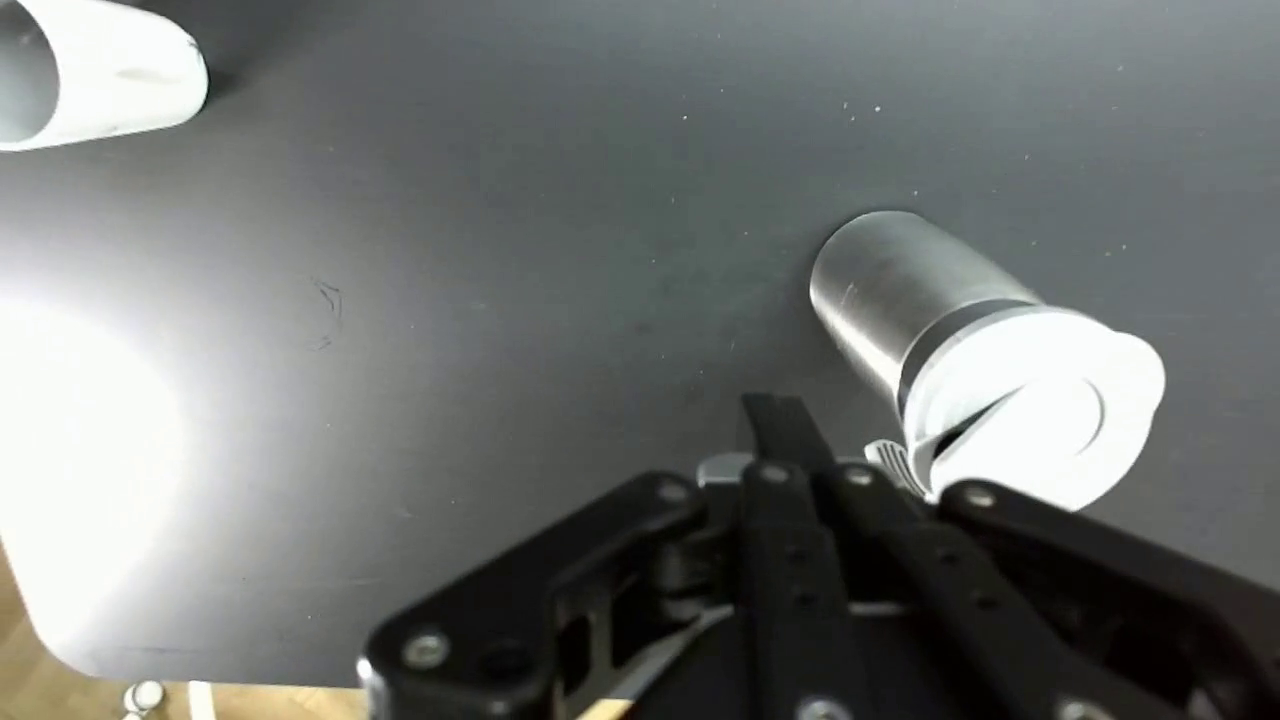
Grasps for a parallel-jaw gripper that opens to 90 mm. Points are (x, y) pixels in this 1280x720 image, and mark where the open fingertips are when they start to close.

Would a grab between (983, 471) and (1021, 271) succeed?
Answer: Yes

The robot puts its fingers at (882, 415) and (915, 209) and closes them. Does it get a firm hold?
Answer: No

